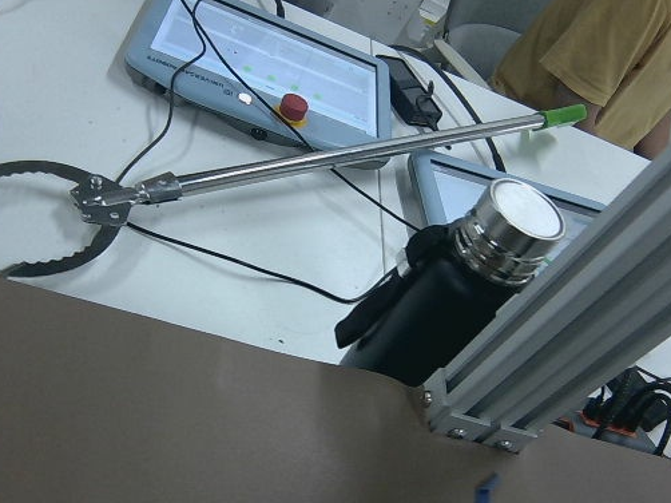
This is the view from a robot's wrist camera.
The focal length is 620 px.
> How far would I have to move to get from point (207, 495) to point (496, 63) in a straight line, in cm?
142.8 centimetres.
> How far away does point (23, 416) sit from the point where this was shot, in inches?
10.9 inches.
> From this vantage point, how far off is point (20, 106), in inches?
22.0 inches.
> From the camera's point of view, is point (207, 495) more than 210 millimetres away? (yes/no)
Yes.
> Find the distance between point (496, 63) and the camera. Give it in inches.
59.9 inches.
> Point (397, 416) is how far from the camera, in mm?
361 millimetres.
